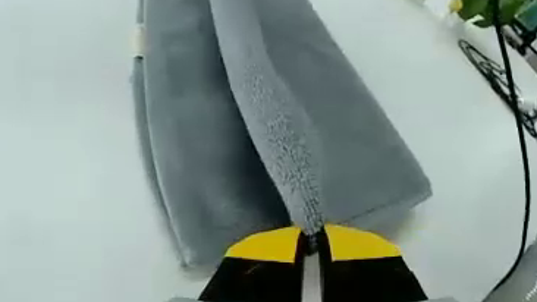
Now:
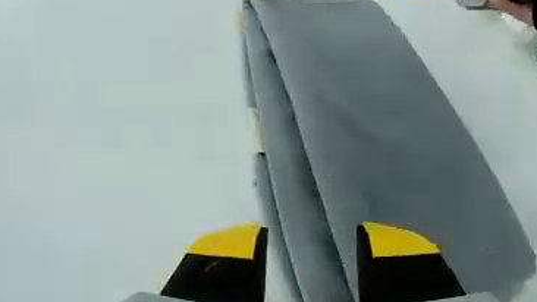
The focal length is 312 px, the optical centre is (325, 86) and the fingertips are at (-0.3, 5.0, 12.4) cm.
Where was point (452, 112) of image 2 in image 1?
[348, 65]
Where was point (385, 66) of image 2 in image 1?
[278, 16]
